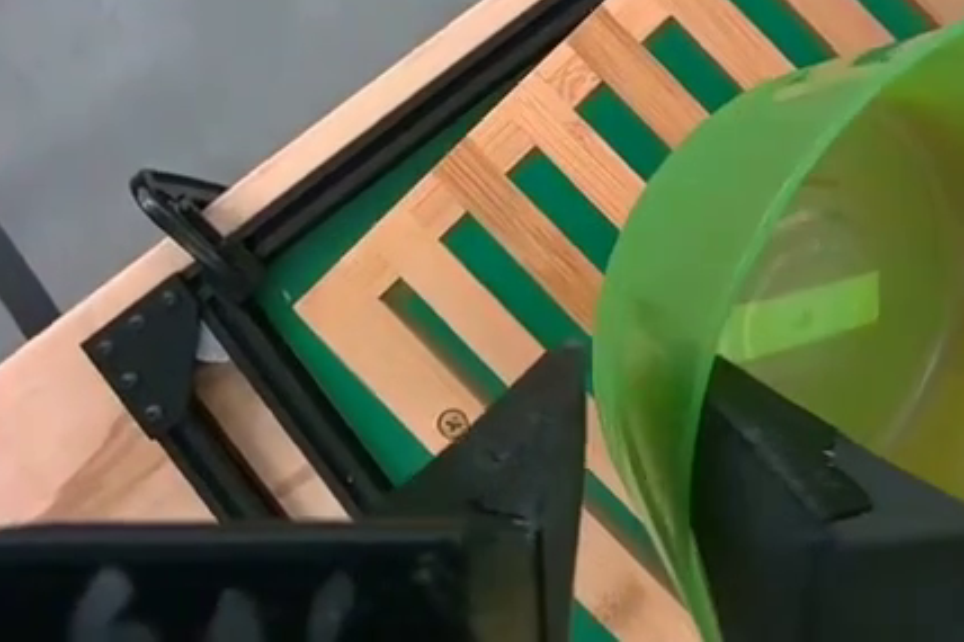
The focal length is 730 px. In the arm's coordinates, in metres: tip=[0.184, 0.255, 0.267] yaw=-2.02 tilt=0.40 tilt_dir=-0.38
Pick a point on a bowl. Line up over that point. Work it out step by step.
Bowl: pixel (850, 316)
Spot straight below the gripper: (608, 328)
Error right in the picture ≈ 0.045 m
Error up in the picture ≈ 0.006 m
Picture right, in the arm's axes = (cos(yaw), sin(yaw)) = (cos(-2.02), sin(-2.02)) = (-0.434, -0.901)
Picture up, in the arm's axes = (-sin(yaw), cos(yaw)) = (0.901, -0.434)
Move = error right · picture right + error up · picture up = 0.045 · (-0.434, -0.901) + 0.006 · (0.901, -0.434) = (-0.014, -0.043) m
New position = tip + move = (0.184, 0.255) + (-0.014, -0.043) = (0.170, 0.212) m
Distance to move = √((-0.014)² + (-0.043)²) = 0.045 m
Lined up already (within 0.02 m)? 0.045 ≥ 0.02, so no
